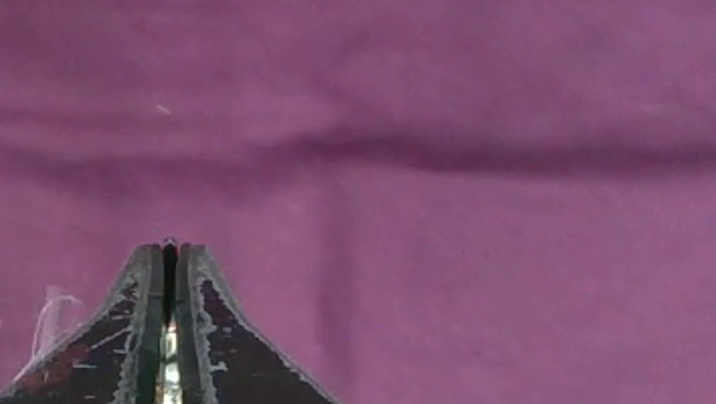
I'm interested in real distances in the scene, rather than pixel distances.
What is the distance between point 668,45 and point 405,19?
0.07m

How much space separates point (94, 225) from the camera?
21.0 cm

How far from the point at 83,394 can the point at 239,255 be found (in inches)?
5.50

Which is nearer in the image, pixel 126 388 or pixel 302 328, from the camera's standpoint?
pixel 126 388

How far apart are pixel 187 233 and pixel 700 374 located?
0.15m

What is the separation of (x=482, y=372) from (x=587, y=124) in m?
0.07

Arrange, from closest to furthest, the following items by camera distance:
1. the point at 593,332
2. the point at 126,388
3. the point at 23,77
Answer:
the point at 126,388, the point at 23,77, the point at 593,332

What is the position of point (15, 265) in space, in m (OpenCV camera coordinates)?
(-0.085, 0.016, 0.207)

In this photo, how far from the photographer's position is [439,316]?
23.7 centimetres

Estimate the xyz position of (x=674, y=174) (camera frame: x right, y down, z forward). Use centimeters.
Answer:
(8.0, -0.8, 24.3)

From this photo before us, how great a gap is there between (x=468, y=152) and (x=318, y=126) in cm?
3.9

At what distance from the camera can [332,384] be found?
0.771 feet

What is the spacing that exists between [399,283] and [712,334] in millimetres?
89

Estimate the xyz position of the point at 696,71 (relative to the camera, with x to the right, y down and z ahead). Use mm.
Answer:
(85, -34, 241)

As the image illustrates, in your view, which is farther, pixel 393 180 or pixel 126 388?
pixel 393 180

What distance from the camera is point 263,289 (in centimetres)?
22.4

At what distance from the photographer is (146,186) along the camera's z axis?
211 mm

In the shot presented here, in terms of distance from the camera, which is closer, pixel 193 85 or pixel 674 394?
pixel 193 85

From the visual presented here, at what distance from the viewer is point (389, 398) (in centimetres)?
24.0

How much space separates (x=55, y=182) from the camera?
0.672 feet

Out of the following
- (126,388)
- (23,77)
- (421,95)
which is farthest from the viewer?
(421,95)

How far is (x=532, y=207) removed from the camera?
0.23 meters

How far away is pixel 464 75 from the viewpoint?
0.739 ft
